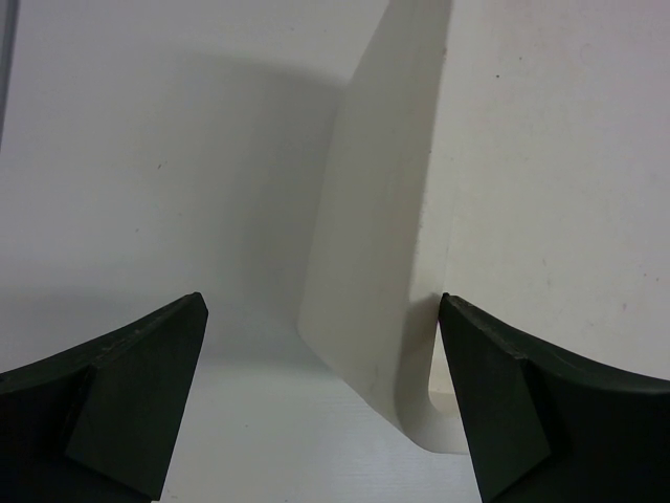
### Camera-to-spot at pixel x=236, y=254 range, in centimeters?
40.4

### What's the camera's distance to the spot at pixel x=261, y=26, in centimeters?
42.8

### distance from camera to the spot at pixel x=107, y=195, in centimeters?
38.4

### What's the range from the camera to the spot at pixel x=408, y=236, in centimeters?
16.8

### Tell me how far it is between the spot at pixel x=107, y=195 and the spot at pixel x=57, y=464. (Unit: centimeters)
36.6

### Estimate the true distance between the spot at pixel x=166, y=462 and the spot at pixel x=76, y=93. (Unit: centimeters)
39.5

### Camera-to-spot at pixel x=57, y=464 range, in centimeters?
7.2

### How far away from the viewer does the spot at pixel x=76, y=93 sit, in centimeters?
38.5

